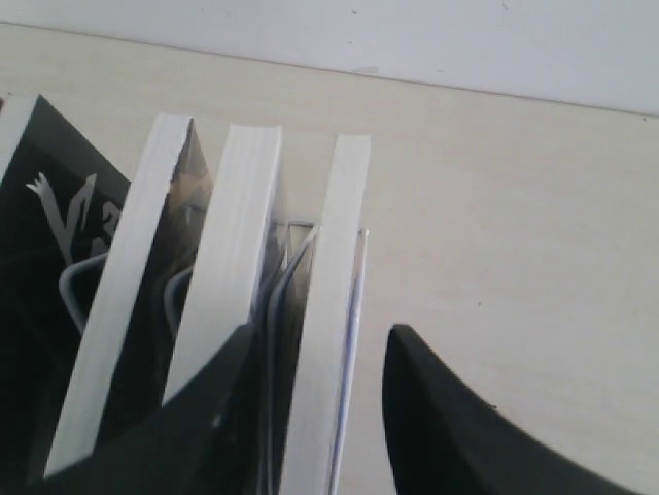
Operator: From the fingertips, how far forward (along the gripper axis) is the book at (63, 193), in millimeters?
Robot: 81 mm
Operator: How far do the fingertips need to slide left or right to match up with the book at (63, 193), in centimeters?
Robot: 9.6 cm left
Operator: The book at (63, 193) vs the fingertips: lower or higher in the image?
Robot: higher
